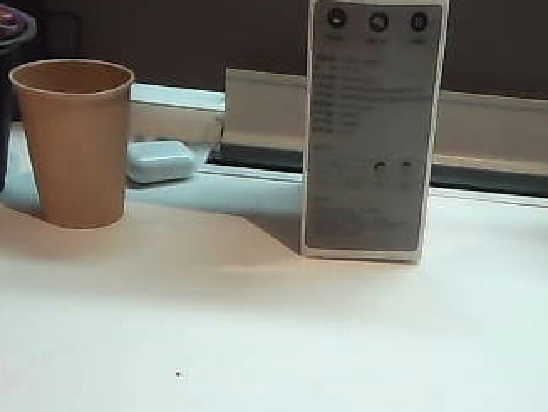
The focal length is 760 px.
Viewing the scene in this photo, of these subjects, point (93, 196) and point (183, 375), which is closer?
point (183, 375)

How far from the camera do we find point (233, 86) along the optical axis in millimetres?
675

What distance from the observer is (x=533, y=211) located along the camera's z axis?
0.578 metres

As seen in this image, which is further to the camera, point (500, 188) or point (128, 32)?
point (128, 32)

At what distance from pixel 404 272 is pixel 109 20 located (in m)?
0.394

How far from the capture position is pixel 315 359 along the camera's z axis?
0.390 meters

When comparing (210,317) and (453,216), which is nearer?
(210,317)

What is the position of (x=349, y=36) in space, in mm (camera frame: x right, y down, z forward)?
(42, -95, 431)

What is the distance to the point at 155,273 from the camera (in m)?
0.463

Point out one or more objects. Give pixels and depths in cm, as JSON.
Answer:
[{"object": "white carton", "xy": [369, 92], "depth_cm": 44.5}, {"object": "paper cup", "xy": [76, 141], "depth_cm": 48.2}]

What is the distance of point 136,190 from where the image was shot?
0.574 metres

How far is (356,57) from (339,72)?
0.013m

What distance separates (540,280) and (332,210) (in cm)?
14.3

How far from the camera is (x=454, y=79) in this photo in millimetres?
697

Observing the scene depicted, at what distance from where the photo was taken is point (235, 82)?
0.676 meters

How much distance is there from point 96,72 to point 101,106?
56mm

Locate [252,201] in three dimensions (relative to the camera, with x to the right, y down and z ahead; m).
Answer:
(-0.016, -0.003, 0.566)

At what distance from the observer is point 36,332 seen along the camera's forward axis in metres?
0.401
